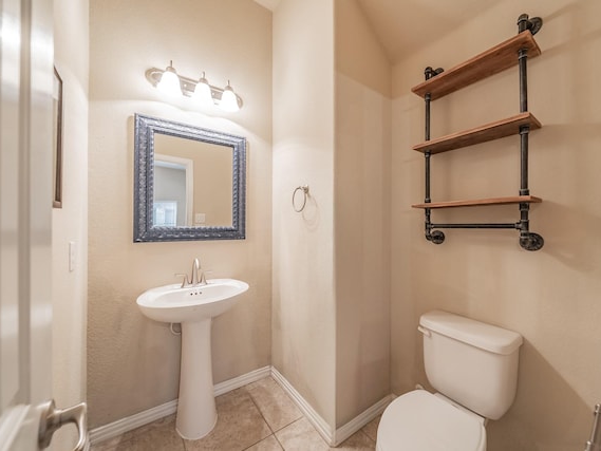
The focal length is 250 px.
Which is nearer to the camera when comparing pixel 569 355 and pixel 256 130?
pixel 569 355

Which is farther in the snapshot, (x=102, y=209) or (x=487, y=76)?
(x=102, y=209)

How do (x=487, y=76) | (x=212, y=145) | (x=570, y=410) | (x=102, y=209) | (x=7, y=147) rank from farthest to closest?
(x=212, y=145) > (x=102, y=209) > (x=487, y=76) > (x=570, y=410) > (x=7, y=147)

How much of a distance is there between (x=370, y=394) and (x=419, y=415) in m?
0.57

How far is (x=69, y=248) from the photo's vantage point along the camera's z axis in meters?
1.09

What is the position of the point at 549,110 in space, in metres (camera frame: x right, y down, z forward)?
(1.08, -0.50, 1.02)

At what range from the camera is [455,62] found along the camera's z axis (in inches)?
52.0

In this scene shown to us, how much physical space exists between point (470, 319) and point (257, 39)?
7.76ft

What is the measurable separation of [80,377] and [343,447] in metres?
1.40

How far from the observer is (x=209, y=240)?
1767 millimetres

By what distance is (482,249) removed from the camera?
1.22m

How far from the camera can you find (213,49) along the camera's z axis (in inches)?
70.6

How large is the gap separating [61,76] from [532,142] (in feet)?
6.41

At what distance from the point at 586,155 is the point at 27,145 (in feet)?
5.39

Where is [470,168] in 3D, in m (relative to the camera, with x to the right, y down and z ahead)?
(0.90, -0.30, 1.28)

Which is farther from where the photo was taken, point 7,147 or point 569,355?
point 569,355

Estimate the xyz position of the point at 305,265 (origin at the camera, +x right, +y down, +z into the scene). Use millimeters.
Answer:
(42, 258, 1618)

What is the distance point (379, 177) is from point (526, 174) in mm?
726

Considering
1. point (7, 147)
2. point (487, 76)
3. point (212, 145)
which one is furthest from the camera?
point (212, 145)

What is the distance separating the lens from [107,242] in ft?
4.87

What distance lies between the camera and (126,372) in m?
1.54

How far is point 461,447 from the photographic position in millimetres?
875

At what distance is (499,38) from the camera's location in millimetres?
1157
